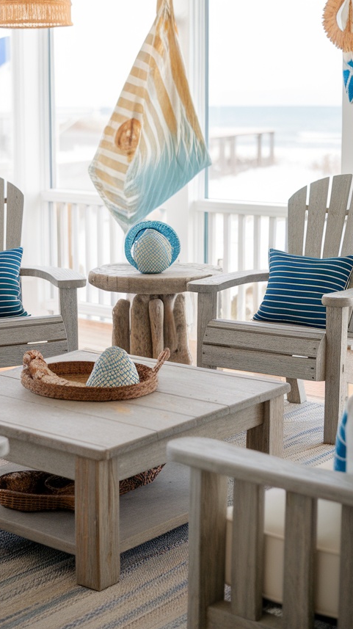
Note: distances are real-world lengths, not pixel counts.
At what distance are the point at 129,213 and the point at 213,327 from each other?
139 centimetres

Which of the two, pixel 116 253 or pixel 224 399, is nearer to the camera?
pixel 224 399

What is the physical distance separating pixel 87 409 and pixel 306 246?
1.83 m

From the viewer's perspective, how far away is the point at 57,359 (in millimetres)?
3290

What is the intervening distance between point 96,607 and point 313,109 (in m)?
3.35

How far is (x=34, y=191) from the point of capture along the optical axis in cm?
626

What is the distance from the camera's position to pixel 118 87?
582 cm

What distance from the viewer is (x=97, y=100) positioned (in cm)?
593

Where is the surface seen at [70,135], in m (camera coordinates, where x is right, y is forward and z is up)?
(-0.70, 6.12, 1.18)

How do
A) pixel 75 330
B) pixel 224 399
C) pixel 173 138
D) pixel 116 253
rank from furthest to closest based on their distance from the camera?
pixel 116 253 > pixel 173 138 > pixel 75 330 > pixel 224 399

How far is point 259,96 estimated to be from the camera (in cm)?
525

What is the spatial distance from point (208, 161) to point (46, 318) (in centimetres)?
147

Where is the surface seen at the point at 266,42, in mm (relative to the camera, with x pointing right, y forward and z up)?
(504, 5154, 1511)

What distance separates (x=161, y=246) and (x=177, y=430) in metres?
1.69

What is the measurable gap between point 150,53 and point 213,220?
1.09 metres

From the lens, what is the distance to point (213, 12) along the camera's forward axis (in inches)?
209

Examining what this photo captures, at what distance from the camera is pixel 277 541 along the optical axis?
1.83 meters

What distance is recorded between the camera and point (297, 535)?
5.78 ft

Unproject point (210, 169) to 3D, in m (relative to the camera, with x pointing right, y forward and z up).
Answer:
(0.20, 5.48, 0.85)

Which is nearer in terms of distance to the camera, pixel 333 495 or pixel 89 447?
pixel 333 495

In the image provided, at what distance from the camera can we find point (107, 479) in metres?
2.40

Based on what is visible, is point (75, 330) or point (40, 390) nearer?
point (40, 390)

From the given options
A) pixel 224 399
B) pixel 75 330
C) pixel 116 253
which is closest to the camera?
pixel 224 399
